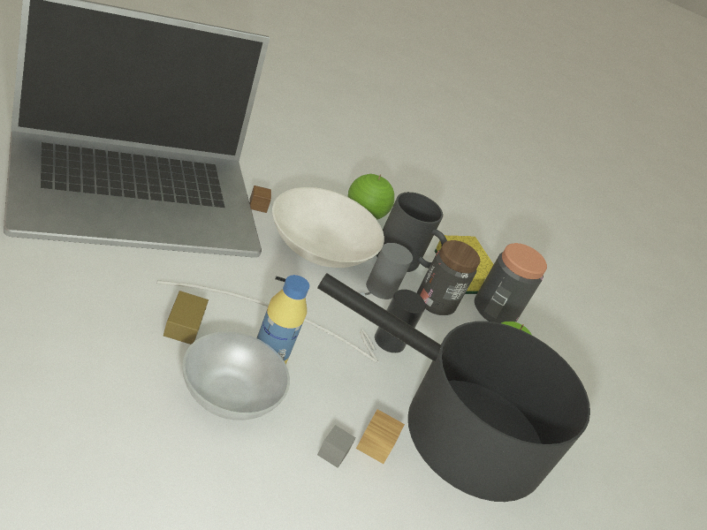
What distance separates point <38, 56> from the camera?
Looking through the camera, point <38, 56> is about 118.6 cm away.
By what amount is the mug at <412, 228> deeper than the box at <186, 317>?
Along the viewing axis, the mug at <412, 228> lies beyond the box at <186, 317> by 21.6 cm.
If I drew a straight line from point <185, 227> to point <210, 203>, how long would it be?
The actual distance between point <185, 227> and point <210, 203> is close to 7.7 cm.
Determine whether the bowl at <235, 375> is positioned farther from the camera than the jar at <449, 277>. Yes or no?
no
